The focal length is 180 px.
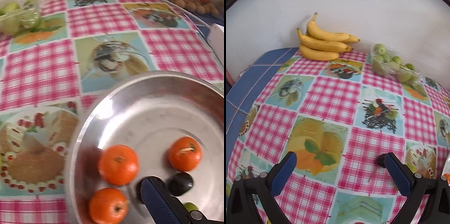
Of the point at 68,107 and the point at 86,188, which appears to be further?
the point at 68,107

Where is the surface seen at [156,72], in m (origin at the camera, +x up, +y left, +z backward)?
(0.047, -0.054, -0.204)

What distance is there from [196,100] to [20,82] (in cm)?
24.9

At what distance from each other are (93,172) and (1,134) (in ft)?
0.429

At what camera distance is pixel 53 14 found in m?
0.335

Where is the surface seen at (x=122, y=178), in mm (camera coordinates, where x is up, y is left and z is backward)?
(-60, -12, -152)

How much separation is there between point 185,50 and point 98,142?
22.0cm

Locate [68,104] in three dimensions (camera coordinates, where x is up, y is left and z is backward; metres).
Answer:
(0.010, 0.055, -0.219)

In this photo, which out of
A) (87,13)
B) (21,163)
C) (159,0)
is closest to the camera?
(21,163)

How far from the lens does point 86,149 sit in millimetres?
172

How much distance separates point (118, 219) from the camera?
13.8 cm

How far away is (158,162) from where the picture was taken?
187mm

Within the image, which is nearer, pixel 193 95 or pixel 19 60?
pixel 193 95

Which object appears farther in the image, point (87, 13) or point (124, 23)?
point (87, 13)

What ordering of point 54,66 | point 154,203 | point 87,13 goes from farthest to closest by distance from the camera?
point 87,13 > point 54,66 > point 154,203

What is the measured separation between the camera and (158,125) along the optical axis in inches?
8.19

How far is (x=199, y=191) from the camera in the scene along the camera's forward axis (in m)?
0.171

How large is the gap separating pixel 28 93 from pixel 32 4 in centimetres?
19.2

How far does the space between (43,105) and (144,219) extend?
0.606 ft

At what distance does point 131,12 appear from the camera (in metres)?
0.326

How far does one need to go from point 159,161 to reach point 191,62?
0.172 m

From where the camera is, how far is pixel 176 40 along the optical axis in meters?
0.286

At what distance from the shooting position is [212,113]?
0.207 metres
